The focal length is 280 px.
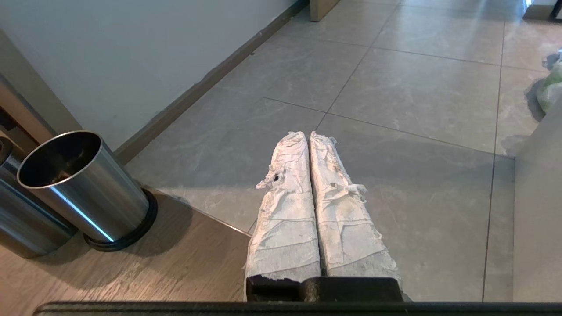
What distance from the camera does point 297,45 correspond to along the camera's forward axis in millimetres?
1601

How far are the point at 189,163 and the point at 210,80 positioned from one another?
0.508 metres

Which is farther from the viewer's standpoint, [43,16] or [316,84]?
[316,84]

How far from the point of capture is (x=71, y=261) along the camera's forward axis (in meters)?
0.836

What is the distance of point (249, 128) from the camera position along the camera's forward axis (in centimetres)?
115.7

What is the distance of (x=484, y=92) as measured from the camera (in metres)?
1.160

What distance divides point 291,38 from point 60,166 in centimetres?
133.3

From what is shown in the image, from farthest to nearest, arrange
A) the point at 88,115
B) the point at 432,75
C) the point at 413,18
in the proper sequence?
1. the point at 413,18
2. the point at 432,75
3. the point at 88,115

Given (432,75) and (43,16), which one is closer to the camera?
(43,16)

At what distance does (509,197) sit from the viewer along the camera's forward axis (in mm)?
827

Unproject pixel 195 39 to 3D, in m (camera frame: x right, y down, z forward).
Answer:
(-0.368, -0.515, 1.219)

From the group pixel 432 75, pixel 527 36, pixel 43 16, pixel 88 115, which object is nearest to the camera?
pixel 43 16

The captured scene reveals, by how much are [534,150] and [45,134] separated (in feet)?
4.705

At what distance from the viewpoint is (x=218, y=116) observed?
123.1 centimetres

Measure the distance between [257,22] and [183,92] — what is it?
636 millimetres

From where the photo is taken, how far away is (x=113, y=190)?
75.3 centimetres

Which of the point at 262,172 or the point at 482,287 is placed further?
the point at 262,172

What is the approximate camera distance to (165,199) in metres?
0.956

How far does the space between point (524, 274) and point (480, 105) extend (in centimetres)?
71.2

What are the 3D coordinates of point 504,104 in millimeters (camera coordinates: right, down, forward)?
(880, -213, 1098)

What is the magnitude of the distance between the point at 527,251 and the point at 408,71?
910 millimetres

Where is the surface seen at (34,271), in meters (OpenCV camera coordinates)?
(-0.723, 0.331, 0.829)

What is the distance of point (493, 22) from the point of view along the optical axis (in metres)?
1.565
